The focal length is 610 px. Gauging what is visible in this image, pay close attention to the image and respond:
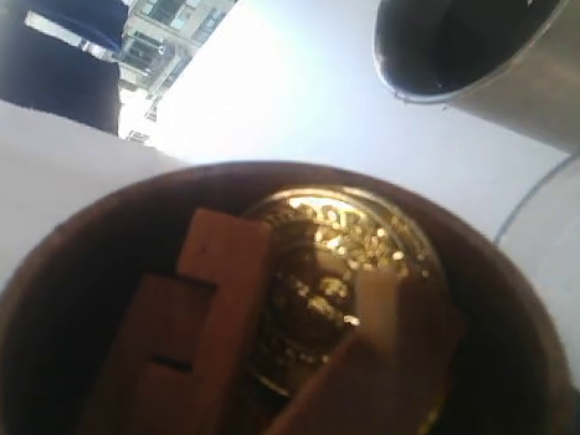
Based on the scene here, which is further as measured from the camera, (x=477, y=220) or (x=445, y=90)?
(x=477, y=220)

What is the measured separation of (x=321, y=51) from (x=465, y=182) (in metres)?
0.203

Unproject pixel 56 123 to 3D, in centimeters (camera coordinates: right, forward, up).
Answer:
(-26.6, 68.1, 10.7)

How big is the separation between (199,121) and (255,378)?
0.594 m

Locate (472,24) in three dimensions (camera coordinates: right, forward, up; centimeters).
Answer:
(7.3, 24.9, 7.8)

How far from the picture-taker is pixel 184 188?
10.7cm

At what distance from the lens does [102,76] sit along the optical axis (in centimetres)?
136.0

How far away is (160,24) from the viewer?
124.35 inches

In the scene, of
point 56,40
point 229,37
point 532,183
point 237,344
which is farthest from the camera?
point 56,40

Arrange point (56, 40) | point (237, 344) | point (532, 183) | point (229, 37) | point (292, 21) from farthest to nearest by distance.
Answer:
point (56, 40) > point (229, 37) > point (292, 21) > point (532, 183) > point (237, 344)

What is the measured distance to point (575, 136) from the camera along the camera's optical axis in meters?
0.245

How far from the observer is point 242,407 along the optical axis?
8.4cm

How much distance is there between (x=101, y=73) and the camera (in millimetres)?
1361

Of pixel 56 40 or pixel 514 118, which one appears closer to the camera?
pixel 514 118

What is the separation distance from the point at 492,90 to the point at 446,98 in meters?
0.014

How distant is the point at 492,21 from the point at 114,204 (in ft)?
0.641

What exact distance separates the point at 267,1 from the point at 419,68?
40.0 centimetres

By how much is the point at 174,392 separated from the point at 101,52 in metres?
1.491

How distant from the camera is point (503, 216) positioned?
0.326 m

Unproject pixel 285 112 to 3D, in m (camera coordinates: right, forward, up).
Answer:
(-0.004, 0.525, 0.091)

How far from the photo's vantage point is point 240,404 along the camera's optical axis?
84 mm

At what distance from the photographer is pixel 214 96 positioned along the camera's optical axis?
0.649 meters

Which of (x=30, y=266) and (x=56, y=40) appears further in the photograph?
(x=56, y=40)
